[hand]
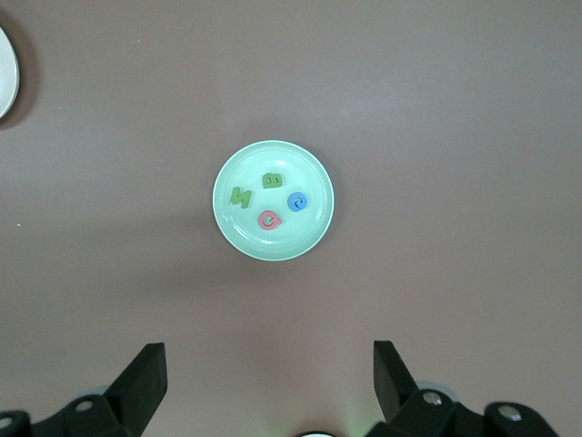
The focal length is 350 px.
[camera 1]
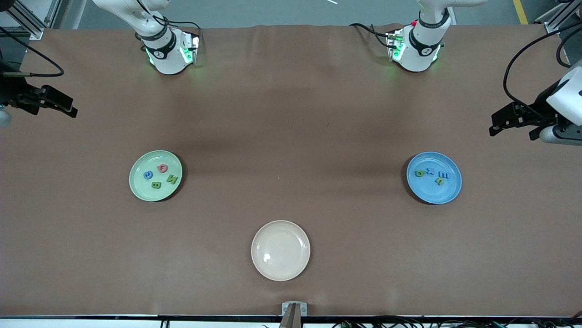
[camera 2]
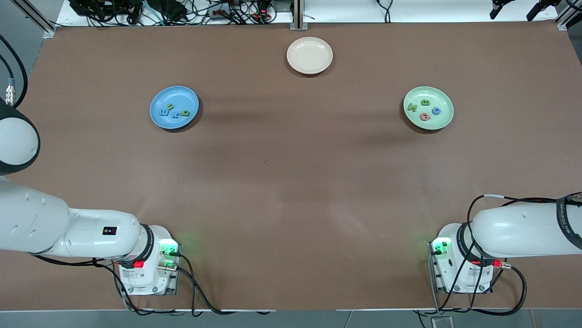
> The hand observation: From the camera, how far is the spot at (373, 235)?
~608 mm
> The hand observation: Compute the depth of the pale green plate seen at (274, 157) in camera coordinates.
~581 mm
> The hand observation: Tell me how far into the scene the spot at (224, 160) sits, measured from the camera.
~587 mm
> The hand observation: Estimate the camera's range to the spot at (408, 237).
~607 mm
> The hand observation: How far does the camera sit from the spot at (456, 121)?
~569 mm
